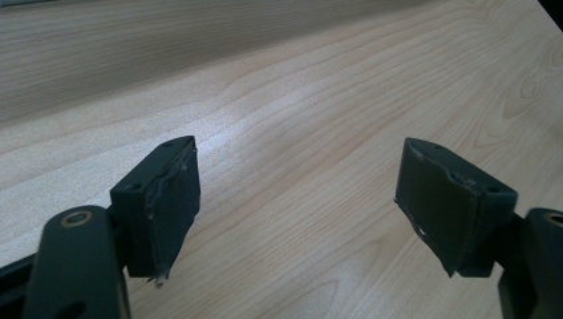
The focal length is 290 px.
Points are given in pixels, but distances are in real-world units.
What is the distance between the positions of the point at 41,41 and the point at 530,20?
0.55 meters

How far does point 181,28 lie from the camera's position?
0.17 metres

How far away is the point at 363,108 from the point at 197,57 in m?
0.12

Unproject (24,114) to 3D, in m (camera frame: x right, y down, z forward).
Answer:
(-0.112, -0.020, 0.124)

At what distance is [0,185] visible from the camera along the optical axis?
113 millimetres

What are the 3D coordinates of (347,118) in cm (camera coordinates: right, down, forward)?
(4.5, -2.8, 19.7)

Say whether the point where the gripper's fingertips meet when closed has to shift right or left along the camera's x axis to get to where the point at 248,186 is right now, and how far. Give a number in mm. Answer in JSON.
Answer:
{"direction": "left", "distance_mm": 22}

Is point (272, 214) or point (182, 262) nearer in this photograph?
point (182, 262)

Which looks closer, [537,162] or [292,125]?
[292,125]

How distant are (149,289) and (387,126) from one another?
0.585 feet

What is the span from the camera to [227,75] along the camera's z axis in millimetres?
172

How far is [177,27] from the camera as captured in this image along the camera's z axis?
170 millimetres

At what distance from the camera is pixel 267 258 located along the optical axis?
5.67 inches

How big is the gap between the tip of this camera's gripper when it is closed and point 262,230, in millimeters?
59

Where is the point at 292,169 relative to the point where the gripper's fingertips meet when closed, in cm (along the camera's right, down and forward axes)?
(0.2, 1.0, 5.9)

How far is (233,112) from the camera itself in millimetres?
165

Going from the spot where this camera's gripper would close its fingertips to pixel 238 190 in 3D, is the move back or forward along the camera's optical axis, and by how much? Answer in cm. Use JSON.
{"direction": "forward", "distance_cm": 4.3}

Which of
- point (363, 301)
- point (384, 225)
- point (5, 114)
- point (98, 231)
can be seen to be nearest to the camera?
point (98, 231)

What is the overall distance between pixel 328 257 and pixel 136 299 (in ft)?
0.31

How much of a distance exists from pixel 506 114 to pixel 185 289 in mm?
325

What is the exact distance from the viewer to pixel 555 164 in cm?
28.9

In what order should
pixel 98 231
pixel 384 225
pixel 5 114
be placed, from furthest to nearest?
1. pixel 384 225
2. pixel 5 114
3. pixel 98 231

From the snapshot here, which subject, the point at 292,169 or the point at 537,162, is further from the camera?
the point at 537,162

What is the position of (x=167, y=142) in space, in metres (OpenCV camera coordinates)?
(-0.039, -0.006, 0.098)

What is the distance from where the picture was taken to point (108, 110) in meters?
0.14

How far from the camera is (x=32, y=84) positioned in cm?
13.0

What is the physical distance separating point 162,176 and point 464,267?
8.5cm
